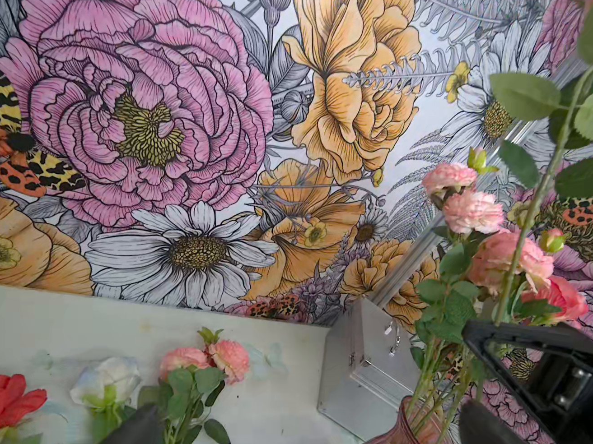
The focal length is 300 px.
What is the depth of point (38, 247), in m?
0.468
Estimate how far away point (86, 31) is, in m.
0.355
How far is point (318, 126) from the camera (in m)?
0.551
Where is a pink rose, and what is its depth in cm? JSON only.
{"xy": [473, 211], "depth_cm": 40.8}
